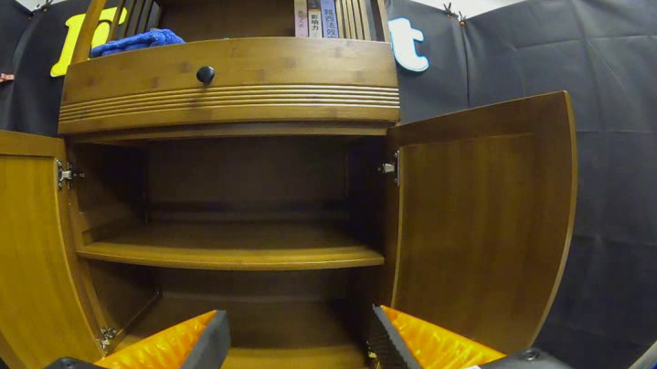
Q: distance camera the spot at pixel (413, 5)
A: 107.9 cm.
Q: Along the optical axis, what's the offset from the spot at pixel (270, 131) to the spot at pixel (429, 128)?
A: -7.0 cm.
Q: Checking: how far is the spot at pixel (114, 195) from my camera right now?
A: 52.3 cm.
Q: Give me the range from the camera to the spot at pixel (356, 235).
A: 61.9 cm.
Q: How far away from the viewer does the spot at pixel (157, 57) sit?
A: 35.9 cm.
